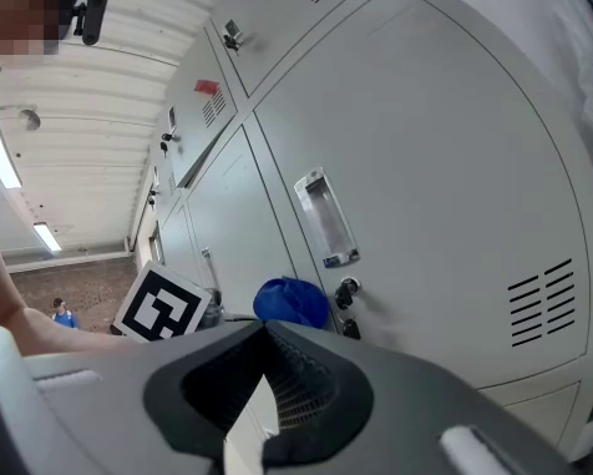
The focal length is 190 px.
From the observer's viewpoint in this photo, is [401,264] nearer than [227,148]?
Yes

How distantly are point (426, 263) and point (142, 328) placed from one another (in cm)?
24.2

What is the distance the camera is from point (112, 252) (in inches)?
121.51

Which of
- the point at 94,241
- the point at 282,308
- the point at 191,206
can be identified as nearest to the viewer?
the point at 282,308

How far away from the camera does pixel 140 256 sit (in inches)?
125.93

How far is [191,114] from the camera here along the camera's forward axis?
35.3 centimetres

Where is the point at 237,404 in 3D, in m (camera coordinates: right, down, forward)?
(-0.027, 0.088, 0.077)

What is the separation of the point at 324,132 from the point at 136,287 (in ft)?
0.779

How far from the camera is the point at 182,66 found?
386 mm

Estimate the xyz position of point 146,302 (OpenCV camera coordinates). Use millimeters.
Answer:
(-118, 54, 118)

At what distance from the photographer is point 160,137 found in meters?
0.549

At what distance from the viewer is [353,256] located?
7.55 inches

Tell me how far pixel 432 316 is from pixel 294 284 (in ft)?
0.454

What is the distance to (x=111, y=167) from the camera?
5.318ft

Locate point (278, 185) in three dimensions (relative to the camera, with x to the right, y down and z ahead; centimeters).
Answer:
(-2.3, -6.8, 23.9)

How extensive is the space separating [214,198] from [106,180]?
2.889 metres

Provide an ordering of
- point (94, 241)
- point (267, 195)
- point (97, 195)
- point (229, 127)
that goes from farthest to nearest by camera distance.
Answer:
point (94, 241)
point (97, 195)
point (229, 127)
point (267, 195)

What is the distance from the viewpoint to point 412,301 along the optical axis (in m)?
0.161

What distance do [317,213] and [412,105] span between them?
0.143 meters

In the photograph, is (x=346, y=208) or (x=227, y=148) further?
(x=227, y=148)

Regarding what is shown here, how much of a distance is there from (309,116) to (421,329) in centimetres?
25.1

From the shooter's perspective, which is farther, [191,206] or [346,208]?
[191,206]

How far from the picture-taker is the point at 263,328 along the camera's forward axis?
95 millimetres
